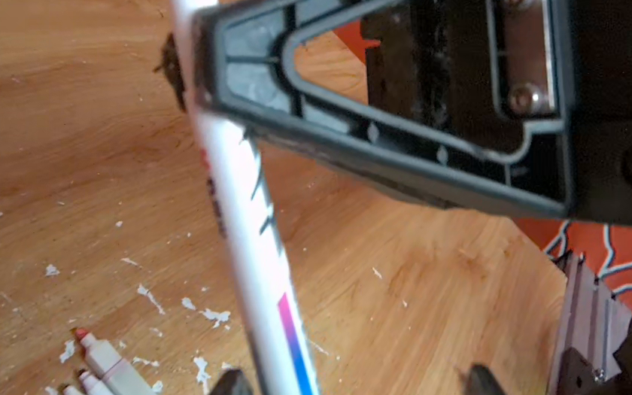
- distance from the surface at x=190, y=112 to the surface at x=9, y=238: 0.265 m.
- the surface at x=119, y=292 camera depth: 0.322 m.
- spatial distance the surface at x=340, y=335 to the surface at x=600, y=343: 0.399 m.
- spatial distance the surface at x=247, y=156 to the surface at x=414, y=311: 0.398 m.
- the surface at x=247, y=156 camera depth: 0.088 m.
